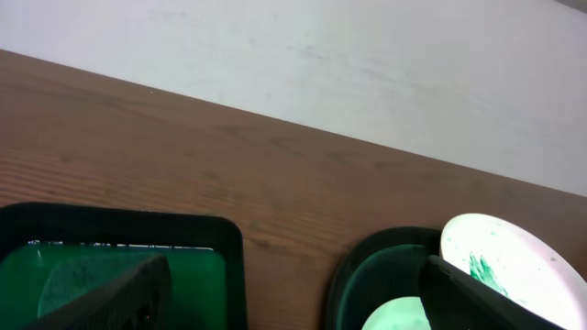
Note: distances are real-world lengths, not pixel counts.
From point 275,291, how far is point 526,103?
68.1 centimetres

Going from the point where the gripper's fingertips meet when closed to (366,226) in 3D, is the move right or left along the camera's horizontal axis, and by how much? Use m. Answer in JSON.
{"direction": "right", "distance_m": 0.096}

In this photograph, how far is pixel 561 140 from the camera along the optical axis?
702mm

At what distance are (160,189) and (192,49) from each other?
29.5 cm

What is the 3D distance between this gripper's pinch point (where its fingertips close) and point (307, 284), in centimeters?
21.6

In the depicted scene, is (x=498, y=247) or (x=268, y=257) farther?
(x=498, y=247)

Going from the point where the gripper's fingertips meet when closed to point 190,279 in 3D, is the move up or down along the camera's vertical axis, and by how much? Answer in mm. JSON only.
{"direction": "down", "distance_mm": 66}

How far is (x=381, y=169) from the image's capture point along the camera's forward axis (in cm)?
55.6

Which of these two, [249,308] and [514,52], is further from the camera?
[514,52]

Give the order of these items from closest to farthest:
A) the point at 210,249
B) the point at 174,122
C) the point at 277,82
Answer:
the point at 210,249
the point at 174,122
the point at 277,82

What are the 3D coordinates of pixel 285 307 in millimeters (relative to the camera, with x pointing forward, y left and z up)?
(267, 9, -128)

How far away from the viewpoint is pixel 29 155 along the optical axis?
1.077 ft

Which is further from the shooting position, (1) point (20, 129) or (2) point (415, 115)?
(2) point (415, 115)

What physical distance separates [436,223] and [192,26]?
512 mm

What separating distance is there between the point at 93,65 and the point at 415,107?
0.623 metres

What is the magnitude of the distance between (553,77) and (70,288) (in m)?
0.852

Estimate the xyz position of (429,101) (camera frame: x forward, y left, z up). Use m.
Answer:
(0.615, -0.278, 0.133)

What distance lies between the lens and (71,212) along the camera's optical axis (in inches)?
9.96

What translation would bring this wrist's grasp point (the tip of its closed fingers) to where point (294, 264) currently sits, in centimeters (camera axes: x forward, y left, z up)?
(21.4, 0.0, -6.9)

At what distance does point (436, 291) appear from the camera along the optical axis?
0.279 ft

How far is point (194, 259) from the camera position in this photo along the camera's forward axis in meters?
0.278

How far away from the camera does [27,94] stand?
0.423m

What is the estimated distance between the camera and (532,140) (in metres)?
0.694

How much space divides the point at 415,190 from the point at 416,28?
292 millimetres

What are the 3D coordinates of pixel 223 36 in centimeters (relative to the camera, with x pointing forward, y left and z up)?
(51.6, 12.5, 22.5)

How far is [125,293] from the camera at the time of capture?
0.071 metres

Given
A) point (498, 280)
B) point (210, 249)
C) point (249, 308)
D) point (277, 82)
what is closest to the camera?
point (249, 308)
